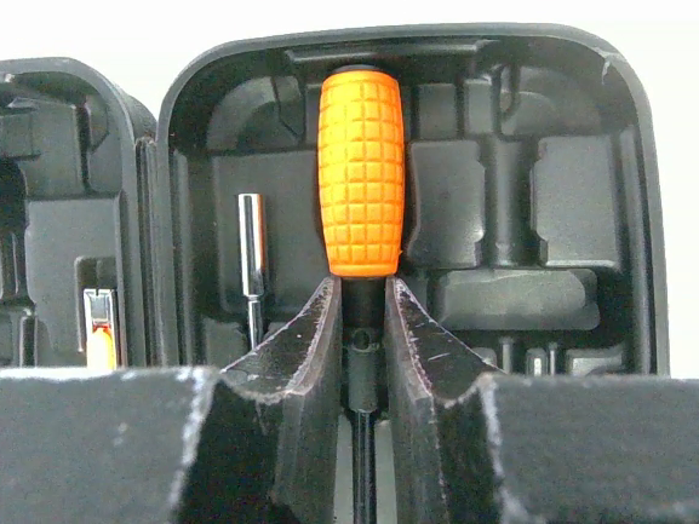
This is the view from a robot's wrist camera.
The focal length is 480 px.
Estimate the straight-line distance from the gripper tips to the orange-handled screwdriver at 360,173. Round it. 3 centimeters.
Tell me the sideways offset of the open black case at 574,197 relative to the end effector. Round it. 6 centimeters to the right.
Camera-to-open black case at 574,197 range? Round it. 15 centimeters.
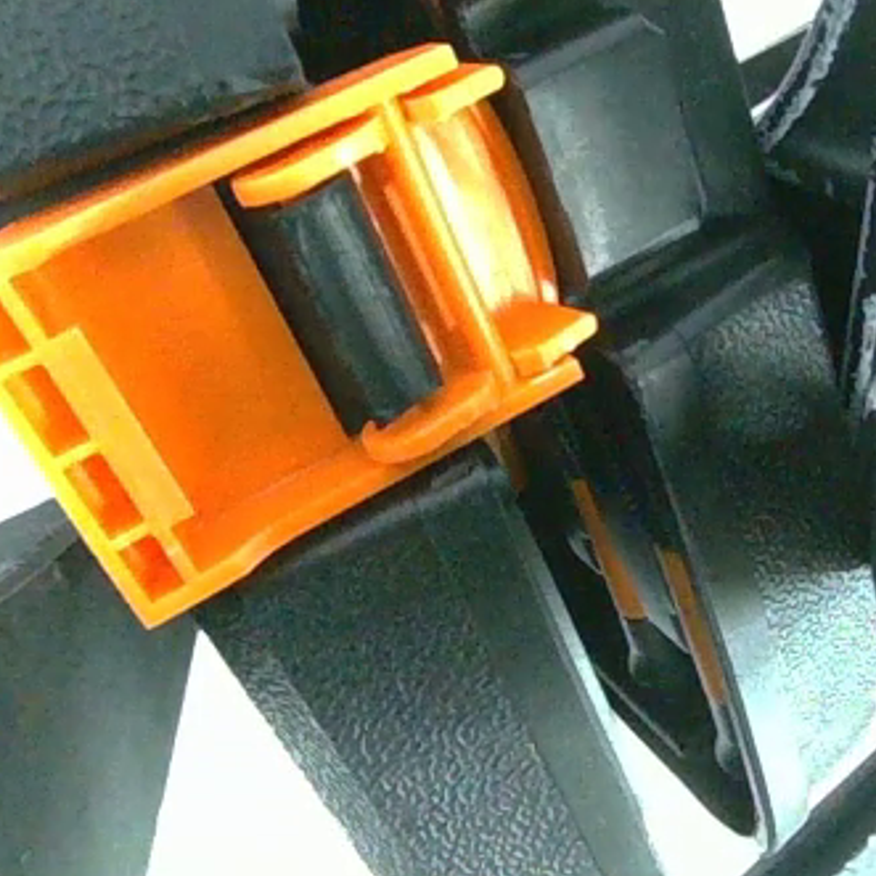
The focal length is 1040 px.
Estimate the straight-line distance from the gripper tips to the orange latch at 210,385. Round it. 7 centimeters.
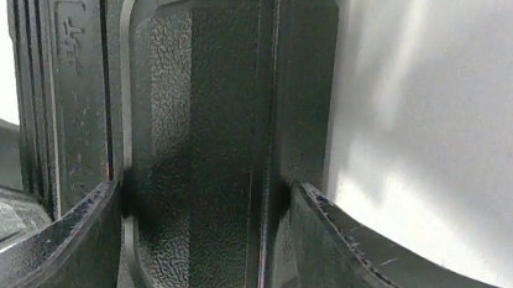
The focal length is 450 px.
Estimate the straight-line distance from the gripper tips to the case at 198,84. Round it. 4 centimeters.
